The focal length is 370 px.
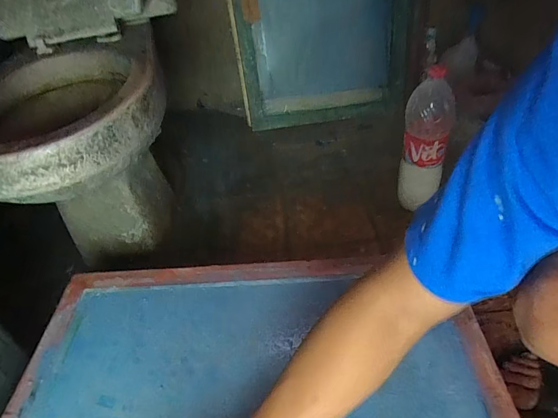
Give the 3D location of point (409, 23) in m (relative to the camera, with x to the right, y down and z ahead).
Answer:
(0.382, -0.543, 1.069)

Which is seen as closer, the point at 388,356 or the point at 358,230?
the point at 388,356

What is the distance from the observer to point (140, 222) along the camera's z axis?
77.0cm

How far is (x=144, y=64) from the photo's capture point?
705 millimetres

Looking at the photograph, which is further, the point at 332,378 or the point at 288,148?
the point at 288,148

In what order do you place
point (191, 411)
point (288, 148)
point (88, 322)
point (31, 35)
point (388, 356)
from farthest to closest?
point (288, 148)
point (31, 35)
point (88, 322)
point (191, 411)
point (388, 356)

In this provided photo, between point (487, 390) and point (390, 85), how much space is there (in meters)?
0.909

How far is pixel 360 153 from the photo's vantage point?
1106mm

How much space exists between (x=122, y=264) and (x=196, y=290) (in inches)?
12.60

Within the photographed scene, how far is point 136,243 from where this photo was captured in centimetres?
78.9

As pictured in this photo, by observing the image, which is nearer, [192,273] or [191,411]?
[191,411]

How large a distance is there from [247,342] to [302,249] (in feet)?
1.040

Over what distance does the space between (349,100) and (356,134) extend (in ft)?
0.403

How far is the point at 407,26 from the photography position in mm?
1049

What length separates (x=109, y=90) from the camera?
2.547ft

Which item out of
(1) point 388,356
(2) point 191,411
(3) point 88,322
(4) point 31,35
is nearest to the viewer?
(1) point 388,356

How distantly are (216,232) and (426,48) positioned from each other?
0.938 m

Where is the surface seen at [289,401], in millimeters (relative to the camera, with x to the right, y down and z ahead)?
(11, 193, 367)

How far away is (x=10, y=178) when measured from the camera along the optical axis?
19.66 inches

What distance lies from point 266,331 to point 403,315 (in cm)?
26.1

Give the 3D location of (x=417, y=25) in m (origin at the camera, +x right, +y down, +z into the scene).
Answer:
(0.418, -0.553, 1.101)

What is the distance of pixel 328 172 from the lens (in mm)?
1118

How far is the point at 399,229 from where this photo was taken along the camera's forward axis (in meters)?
0.791
